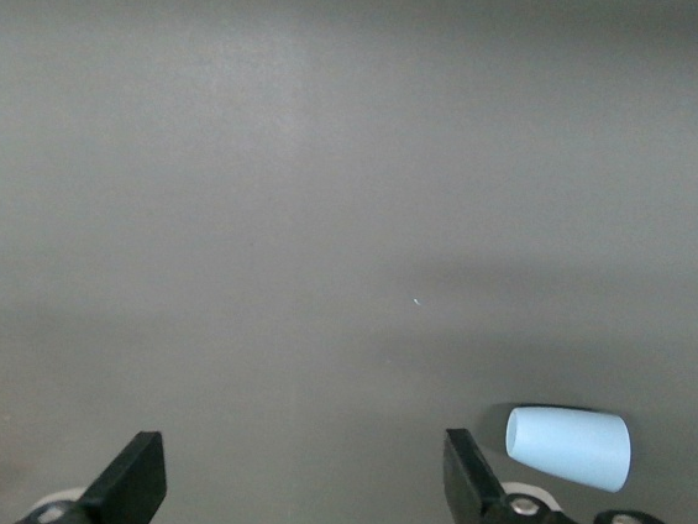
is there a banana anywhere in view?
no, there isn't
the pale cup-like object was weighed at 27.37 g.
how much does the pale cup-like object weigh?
27.37 g
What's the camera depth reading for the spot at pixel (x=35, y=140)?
52.6 cm
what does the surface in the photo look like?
it's a plain, smooth grey surface with some soft shadows.
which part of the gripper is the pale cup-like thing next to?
it's lying next to the gripper's right finger.
